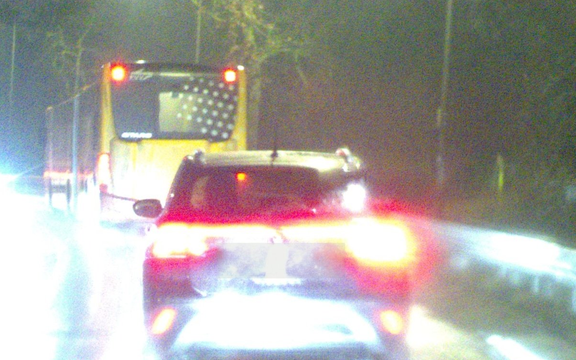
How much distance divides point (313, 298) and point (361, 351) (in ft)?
1.37

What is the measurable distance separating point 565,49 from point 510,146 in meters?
2.37

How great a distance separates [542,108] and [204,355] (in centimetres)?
2273

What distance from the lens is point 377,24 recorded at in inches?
2074

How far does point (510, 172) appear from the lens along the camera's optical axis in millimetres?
31093

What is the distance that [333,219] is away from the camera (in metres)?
9.64

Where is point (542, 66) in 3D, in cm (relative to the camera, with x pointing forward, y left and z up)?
(3205, -498, 221)

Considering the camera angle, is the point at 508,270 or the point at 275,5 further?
the point at 275,5

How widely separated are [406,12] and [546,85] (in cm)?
2532

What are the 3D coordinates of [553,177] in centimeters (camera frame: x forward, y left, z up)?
(3117, -506, 4)

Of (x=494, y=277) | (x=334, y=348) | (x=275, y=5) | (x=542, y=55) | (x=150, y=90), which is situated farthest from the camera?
(x=275, y=5)

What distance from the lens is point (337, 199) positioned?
967 centimetres

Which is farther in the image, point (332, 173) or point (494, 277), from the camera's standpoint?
point (494, 277)

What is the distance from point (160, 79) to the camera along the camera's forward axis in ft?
88.8

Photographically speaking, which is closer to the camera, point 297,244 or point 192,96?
point 297,244

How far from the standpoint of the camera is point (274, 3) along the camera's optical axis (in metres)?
39.0

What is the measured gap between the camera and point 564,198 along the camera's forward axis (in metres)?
28.9

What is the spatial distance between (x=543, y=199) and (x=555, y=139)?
4.60 ft

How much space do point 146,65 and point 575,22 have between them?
844 cm

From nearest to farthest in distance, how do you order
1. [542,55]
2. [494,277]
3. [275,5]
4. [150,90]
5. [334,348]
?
[334,348] < [494,277] < [150,90] < [542,55] < [275,5]

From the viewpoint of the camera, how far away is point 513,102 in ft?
103

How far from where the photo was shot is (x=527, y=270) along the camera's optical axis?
1608cm

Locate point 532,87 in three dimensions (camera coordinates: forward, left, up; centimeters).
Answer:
(3137, -467, 176)
